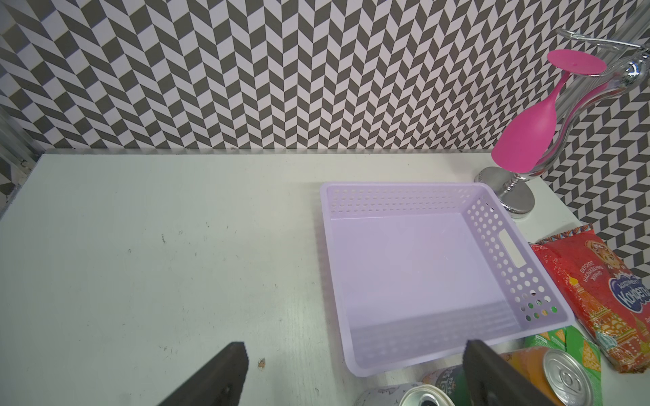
gripper translation to the green can - right by 11.3 cm, down by 17.3 cm and forward by 8.5 cm
fingertips to the pale lilac basket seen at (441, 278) along approach axis - 25.9 cm
the pale lilac basket L-R distance from jaws - right by 17.5 cm
